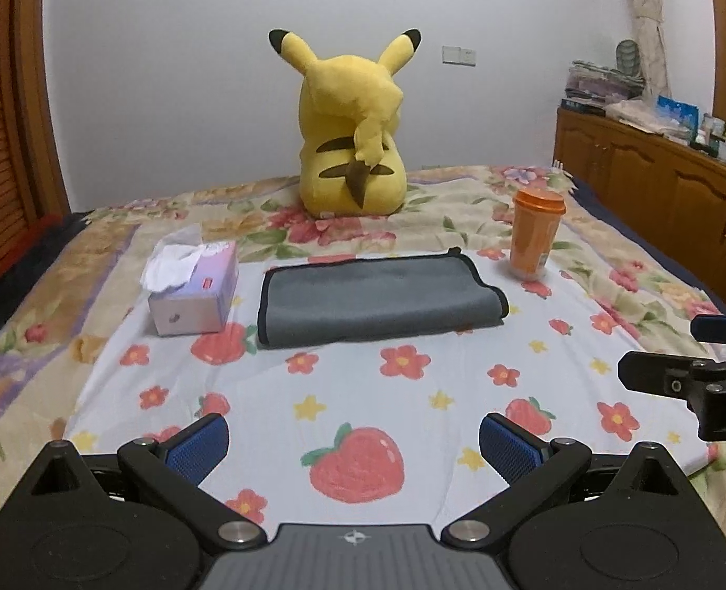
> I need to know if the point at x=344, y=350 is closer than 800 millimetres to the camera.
yes
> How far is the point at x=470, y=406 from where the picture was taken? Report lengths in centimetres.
The distance from the camera to the point at x=470, y=406 is 35.0 centimetres.
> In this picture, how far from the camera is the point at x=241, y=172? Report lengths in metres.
Relative to the camera, the point at x=241, y=172 sits at a depth of 1.687 metres.
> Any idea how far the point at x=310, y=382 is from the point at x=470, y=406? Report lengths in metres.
The direct distance between the point at x=310, y=382 and the point at x=470, y=406 works out to 0.158 metres.
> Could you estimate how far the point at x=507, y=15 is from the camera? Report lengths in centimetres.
Measured from the camera, the point at x=507, y=15 is 144.7 centimetres away.
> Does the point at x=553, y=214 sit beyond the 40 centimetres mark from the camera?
yes
